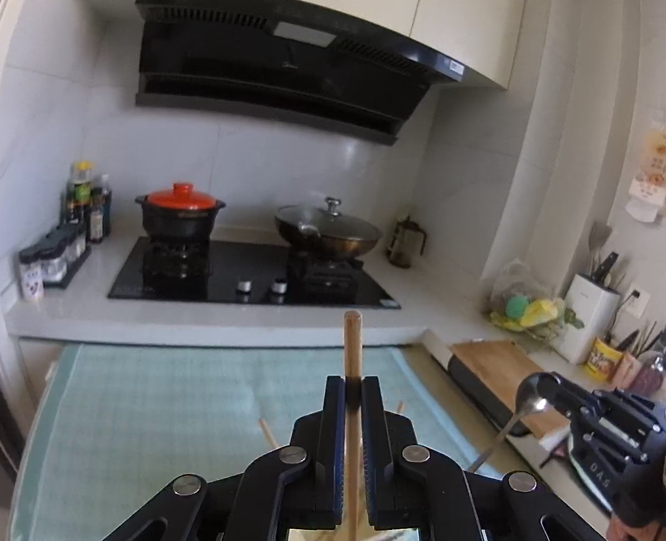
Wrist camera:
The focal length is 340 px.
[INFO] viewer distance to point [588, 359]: 82 cm
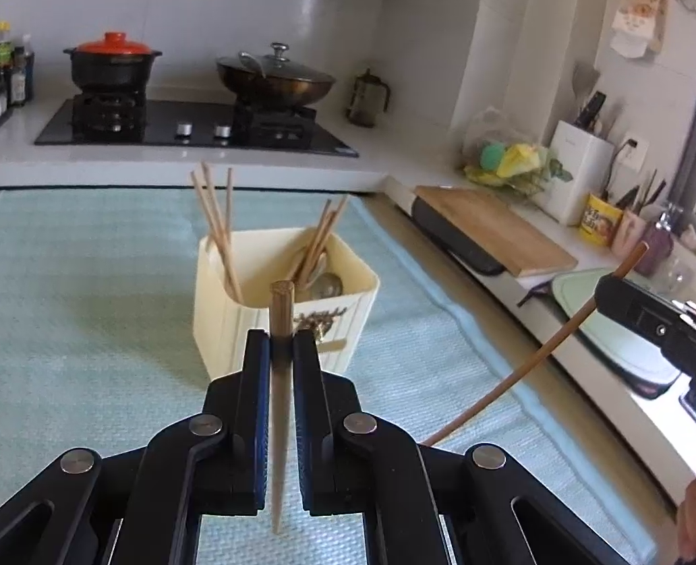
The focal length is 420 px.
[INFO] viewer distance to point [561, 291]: 63 cm
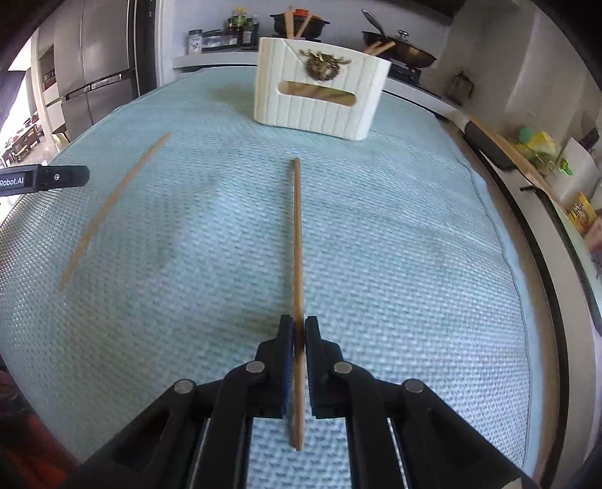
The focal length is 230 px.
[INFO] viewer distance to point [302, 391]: 11 cm
